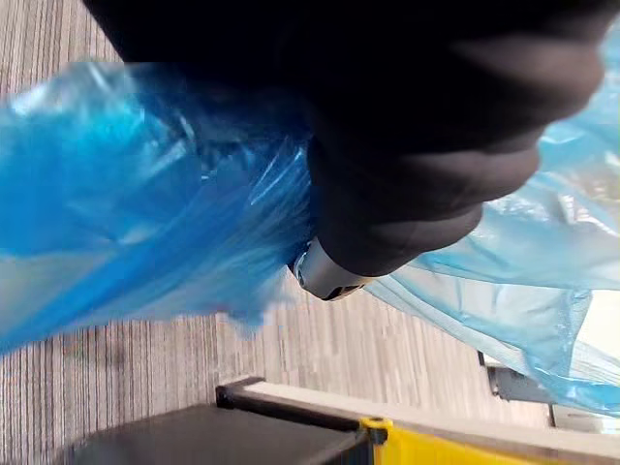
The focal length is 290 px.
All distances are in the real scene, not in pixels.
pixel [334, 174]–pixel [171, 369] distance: 73.7 cm
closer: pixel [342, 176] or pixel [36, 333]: Pixel [342, 176]
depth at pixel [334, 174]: 10.0 cm
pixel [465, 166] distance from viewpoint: 8.0 cm
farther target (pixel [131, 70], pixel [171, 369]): Pixel [171, 369]
